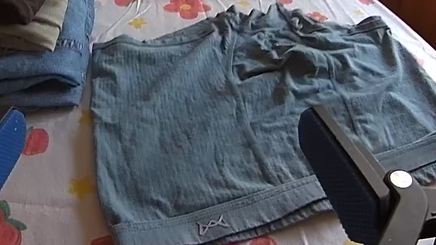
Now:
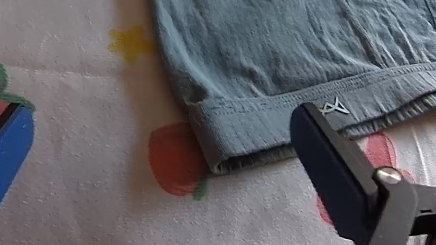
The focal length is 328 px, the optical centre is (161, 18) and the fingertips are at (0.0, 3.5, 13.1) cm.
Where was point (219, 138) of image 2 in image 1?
out of view
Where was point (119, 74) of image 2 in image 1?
[74, 206]
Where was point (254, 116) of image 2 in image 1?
[150, 232]
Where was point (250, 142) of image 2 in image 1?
out of view
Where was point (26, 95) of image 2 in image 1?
[21, 220]
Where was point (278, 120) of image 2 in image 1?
[167, 234]
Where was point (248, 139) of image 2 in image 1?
out of view
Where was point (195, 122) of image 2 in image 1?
[112, 236]
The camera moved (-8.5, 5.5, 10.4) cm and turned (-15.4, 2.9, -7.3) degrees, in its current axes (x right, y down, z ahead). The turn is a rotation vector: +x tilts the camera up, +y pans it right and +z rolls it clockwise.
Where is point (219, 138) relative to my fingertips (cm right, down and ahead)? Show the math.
Match in image 1: out of view, so can't triangulate
Depth by eye ≈ 13.7 cm
Right of the camera ≈ 2.6 cm
Down from the camera ≈ 5.3 cm
Offset = (right, down, depth) − fingertips = (2.6, 5.3, 13.7) − (0.0, 3.5, 13.1) = (2.6, 1.8, 0.6) cm
Between the fingers? no
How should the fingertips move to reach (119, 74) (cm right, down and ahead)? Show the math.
Match in image 1: (74, 206)
Lens distortion: too large to triangulate
Depth by eye ≈ 17.5 cm
Right of the camera = (x − centre x) × depth / focal length = (119 − 161) × 17.5 / 328 = -2.2 cm
Down from the camera = (y − centre y) × depth / focal length = (74 − 18) × 17.5 / 328 = 3.0 cm
Offset = (right, down, depth) − fingertips = (-2.2, 3.0, 17.5) − (0.0, 3.5, 13.1) = (-2.2, -0.5, 4.4) cm
Between the fingers? no
